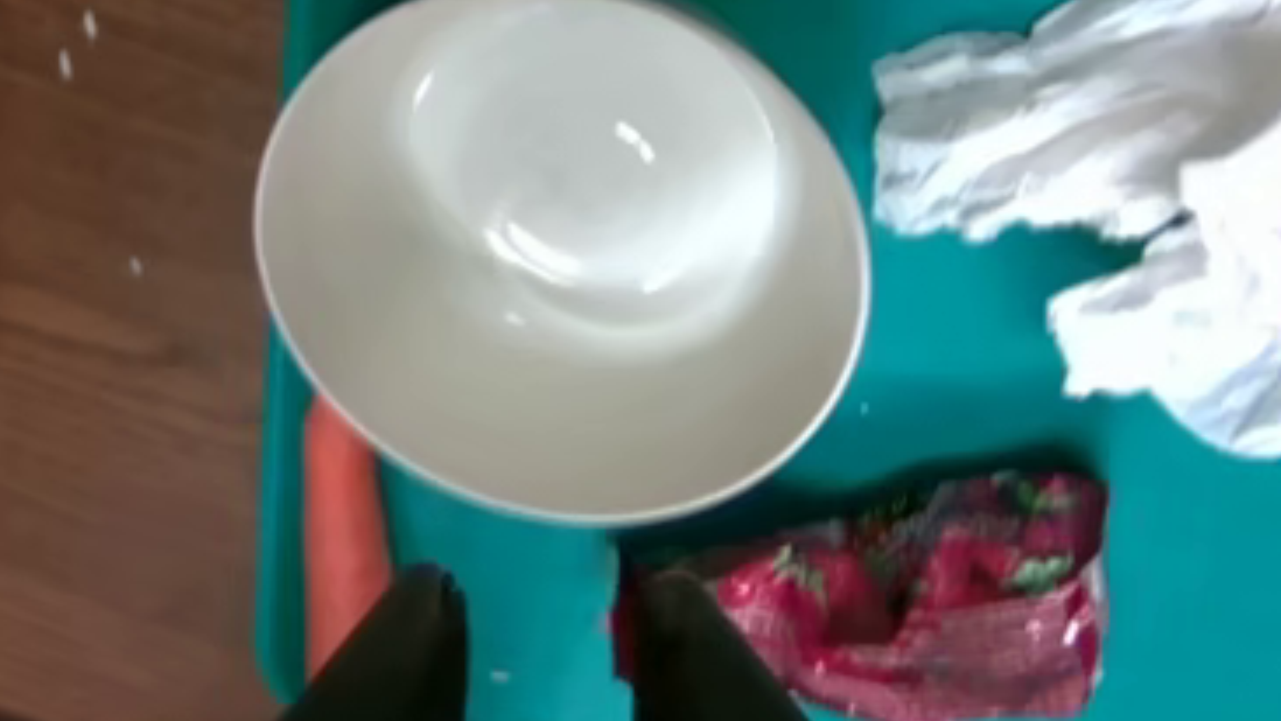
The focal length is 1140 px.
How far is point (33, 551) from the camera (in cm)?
36.4
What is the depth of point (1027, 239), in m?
0.244
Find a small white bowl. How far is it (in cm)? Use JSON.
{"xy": [561, 236], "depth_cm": 25.8}
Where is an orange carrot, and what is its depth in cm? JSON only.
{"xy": [344, 516], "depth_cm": 30.2}
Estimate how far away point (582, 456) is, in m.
0.236
